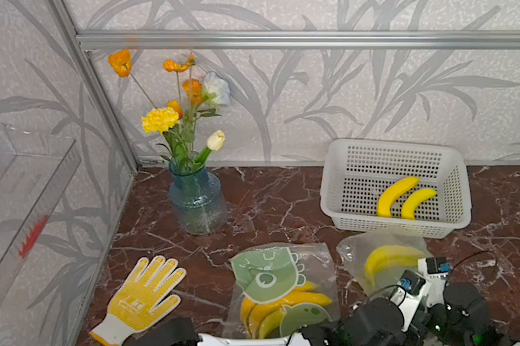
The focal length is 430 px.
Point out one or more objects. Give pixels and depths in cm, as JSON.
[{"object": "yellow work glove", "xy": [145, 297], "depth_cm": 95.8}, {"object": "blue glass vase", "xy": [197, 200], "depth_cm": 100.3}, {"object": "artificial flower bouquet", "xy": [176, 122], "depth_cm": 87.9}]
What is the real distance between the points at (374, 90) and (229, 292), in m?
0.611
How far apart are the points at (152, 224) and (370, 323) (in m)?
0.729
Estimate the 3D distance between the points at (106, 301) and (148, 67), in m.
0.555
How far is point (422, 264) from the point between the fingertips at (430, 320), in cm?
10.3
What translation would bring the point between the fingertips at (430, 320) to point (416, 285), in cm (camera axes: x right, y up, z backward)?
-4.7, 8.3, 10.3
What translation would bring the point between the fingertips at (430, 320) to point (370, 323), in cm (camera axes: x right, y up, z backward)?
-13.0, 4.9, 19.0
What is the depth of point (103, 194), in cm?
112.7
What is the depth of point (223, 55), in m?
1.013
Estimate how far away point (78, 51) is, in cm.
95.7
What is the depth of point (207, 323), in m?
0.928
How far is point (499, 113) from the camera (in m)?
1.152
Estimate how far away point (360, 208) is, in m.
1.127
